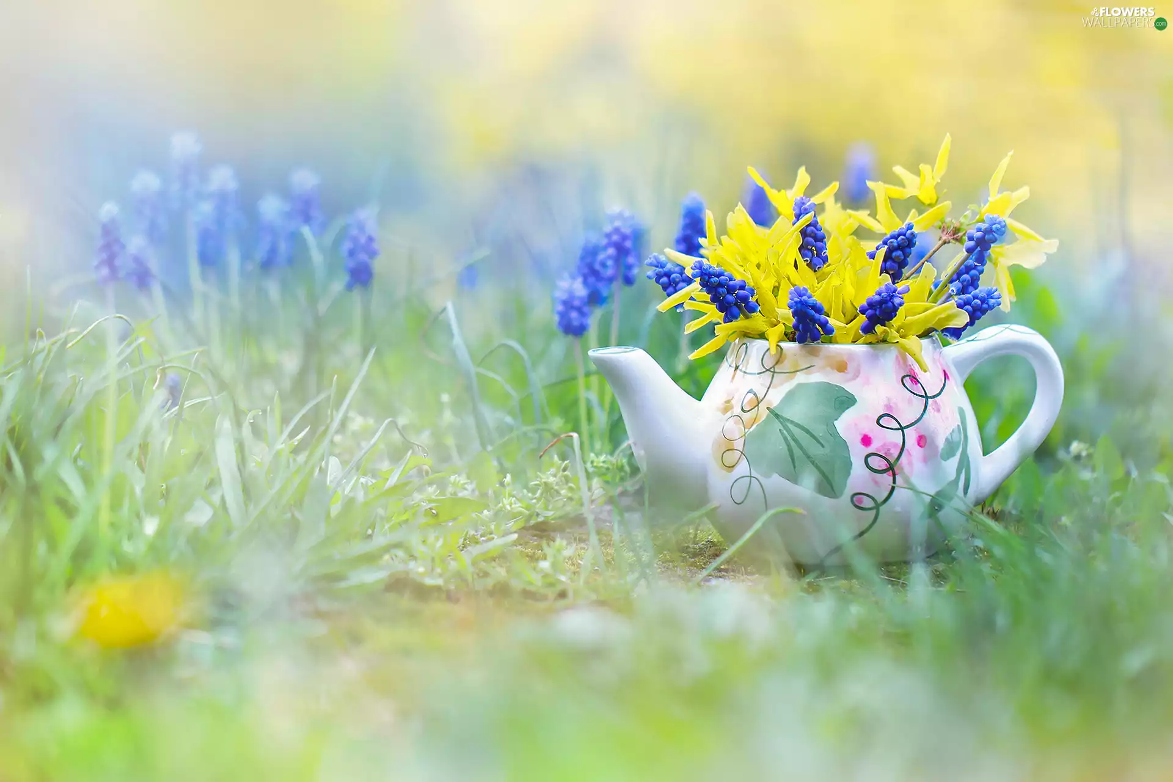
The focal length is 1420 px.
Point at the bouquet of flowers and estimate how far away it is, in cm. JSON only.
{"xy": [850, 269], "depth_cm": 54.4}
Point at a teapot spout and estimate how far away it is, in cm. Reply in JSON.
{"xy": [660, 427], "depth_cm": 55.8}
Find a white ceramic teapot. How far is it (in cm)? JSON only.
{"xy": [829, 438], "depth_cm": 53.3}
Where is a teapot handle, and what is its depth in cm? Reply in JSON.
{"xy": [1040, 405], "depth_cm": 57.0}
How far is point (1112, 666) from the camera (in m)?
0.45
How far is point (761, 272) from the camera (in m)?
0.56
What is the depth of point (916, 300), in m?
0.55
